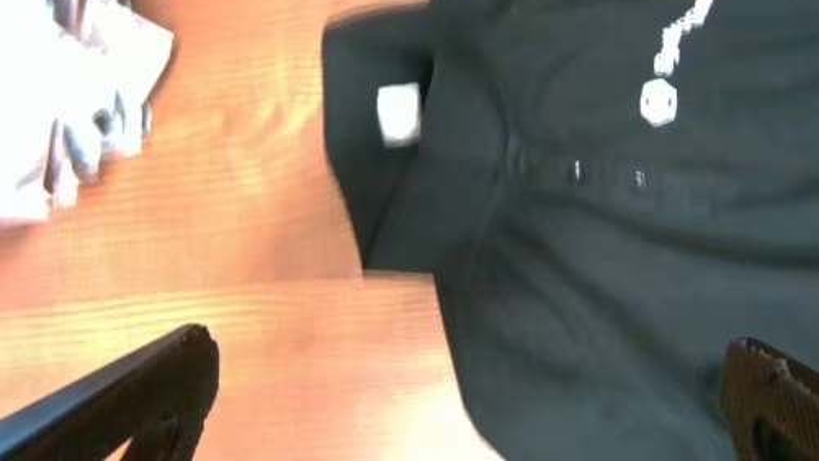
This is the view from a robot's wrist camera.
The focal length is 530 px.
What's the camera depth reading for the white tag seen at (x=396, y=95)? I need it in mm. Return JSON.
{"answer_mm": 353}

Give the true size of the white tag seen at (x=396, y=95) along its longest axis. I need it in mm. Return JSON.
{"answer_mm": 40}

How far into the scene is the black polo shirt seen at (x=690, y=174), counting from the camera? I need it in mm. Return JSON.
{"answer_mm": 353}

